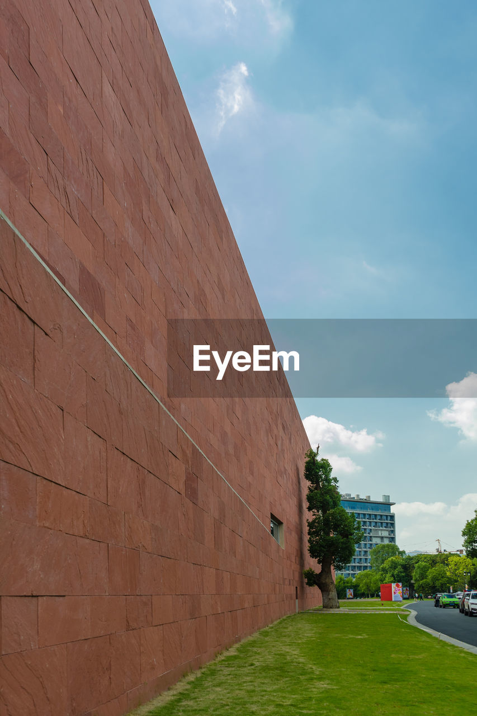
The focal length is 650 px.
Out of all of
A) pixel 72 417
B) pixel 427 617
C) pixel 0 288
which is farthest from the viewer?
pixel 427 617

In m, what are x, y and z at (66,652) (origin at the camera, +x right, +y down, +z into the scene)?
(-1.55, 2.65, 5.88)

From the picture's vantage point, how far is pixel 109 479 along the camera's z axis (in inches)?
290

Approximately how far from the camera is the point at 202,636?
12.4m

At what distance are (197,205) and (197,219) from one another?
0.39 metres

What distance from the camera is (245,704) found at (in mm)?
8742

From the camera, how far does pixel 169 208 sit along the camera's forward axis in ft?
41.8

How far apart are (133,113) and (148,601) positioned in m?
7.58

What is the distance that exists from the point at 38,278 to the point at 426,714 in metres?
7.05

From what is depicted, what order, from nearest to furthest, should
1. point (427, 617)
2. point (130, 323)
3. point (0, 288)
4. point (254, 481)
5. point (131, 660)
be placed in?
1. point (0, 288)
2. point (131, 660)
3. point (130, 323)
4. point (254, 481)
5. point (427, 617)

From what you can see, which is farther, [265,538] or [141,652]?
[265,538]

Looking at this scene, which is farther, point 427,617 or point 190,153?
point 427,617

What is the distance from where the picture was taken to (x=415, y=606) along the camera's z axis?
5522 cm

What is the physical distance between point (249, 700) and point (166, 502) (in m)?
2.98

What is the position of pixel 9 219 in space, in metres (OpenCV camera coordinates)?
(-2.23, -1.34, 6.34)

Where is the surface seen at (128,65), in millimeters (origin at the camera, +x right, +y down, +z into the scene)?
(-1795, -4769, 10625)

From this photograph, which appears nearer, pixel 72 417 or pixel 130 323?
pixel 72 417

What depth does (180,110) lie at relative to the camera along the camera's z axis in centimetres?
1420

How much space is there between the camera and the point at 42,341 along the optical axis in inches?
227

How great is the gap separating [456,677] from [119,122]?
10841mm

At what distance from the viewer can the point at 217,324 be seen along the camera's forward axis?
1728 centimetres

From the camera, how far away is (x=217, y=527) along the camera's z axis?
1448cm

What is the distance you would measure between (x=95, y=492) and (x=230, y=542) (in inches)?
395
